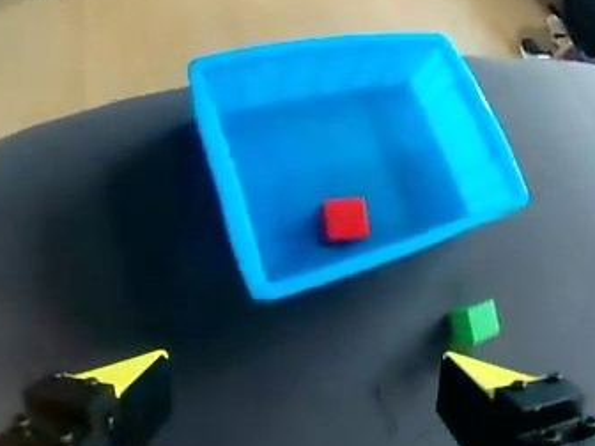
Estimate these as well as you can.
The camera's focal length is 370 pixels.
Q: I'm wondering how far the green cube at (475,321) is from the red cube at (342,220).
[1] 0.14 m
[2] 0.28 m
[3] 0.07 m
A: [1]
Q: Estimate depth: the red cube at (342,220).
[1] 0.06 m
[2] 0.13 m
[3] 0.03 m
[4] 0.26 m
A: [4]
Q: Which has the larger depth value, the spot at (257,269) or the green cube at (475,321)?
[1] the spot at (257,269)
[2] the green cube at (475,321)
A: [2]
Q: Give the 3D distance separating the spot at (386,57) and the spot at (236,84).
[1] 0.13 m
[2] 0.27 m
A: [1]
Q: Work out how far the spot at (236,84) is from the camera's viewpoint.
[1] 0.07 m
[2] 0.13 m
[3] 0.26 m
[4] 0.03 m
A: [3]
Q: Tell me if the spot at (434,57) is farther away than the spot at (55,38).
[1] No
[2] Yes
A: [1]
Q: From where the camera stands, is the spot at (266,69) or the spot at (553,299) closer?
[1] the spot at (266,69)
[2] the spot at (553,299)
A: [1]
